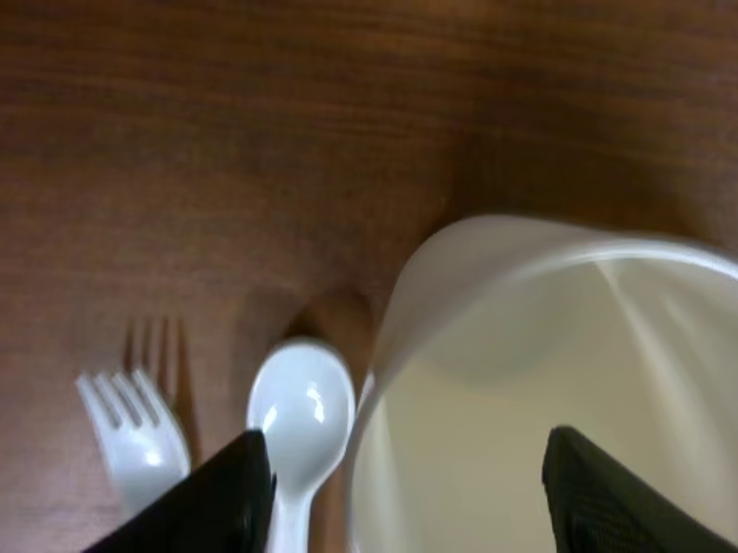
Question: closer to camera: the surface at (74, 283) or the surface at (560, 29)?
A: the surface at (74, 283)
B: the surface at (560, 29)
Answer: B: the surface at (560, 29)

Question: Straight-line distance, the surface at (297, 452) to the surface at (74, 283)?
A: 13.4 centimetres
B: 8.4 centimetres
Answer: B: 8.4 centimetres

Question: Depth reading at the surface at (297, 452)?
A: 16.1 centimetres
B: 46.5 centimetres
C: 27.4 centimetres
Answer: A: 16.1 centimetres

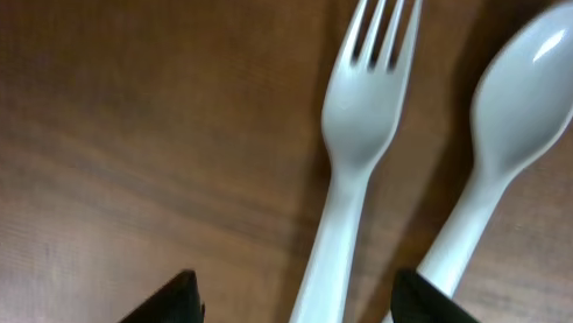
Question: closer to camera: the surface at (214, 247) or the surface at (172, 289)?
A: the surface at (214, 247)
B: the surface at (172, 289)
Answer: B: the surface at (172, 289)

Question: Straight-line distance, the surface at (220, 69) to the surface at (403, 116)?
A: 3.9 centimetres
B: 6.5 centimetres
Answer: B: 6.5 centimetres

Question: Depth reading at the surface at (64, 25)?
A: 12.7 centimetres
B: 26.8 centimetres
C: 56.5 centimetres
Answer: A: 12.7 centimetres

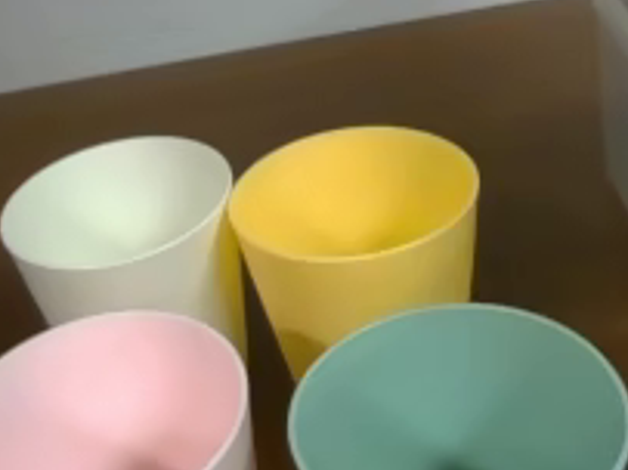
Question: closer to camera: the surface at (196, 10) or the surface at (341, 369)?
A: the surface at (341, 369)
B: the surface at (196, 10)
Answer: A: the surface at (341, 369)

Question: Straight-line distance, the surface at (378, 301) to the surface at (450, 190)?
A: 2.1 centimetres
B: 3.3 centimetres
C: 5.2 centimetres
Answer: C: 5.2 centimetres

Question: Depth reading at the surface at (109, 366)?
A: 8.1 centimetres
B: 18.4 centimetres
C: 12.2 centimetres
D: 27.8 centimetres
Answer: D: 27.8 centimetres

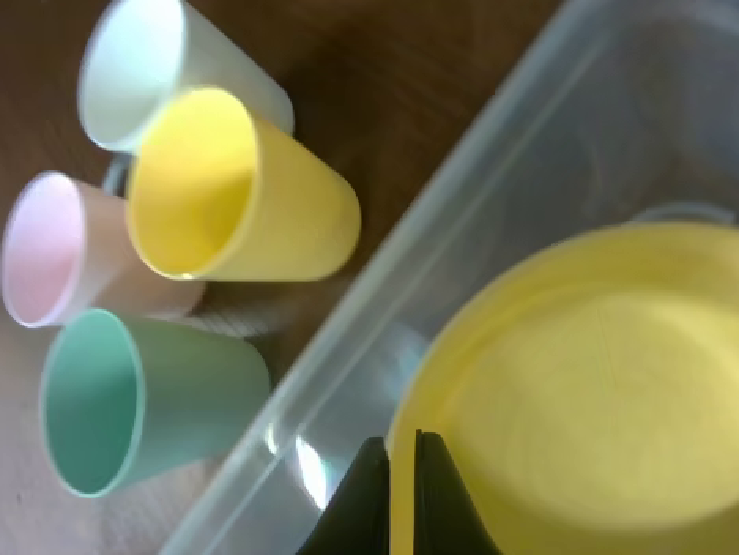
Question: closer to camera: the surface at (259, 167) or the surface at (153, 104)?
A: the surface at (153, 104)
B: the surface at (259, 167)
Answer: B: the surface at (259, 167)

Question: Straight-line distance, the surface at (153, 104) to the surface at (166, 319)?
A: 20.4 centimetres
B: 12.2 centimetres
C: 7.3 centimetres
Answer: B: 12.2 centimetres

Question: Depth reading at the surface at (498, 429)?
A: 7.4 centimetres
B: 4.3 centimetres
C: 12.8 centimetres
D: 22.2 centimetres
Answer: C: 12.8 centimetres

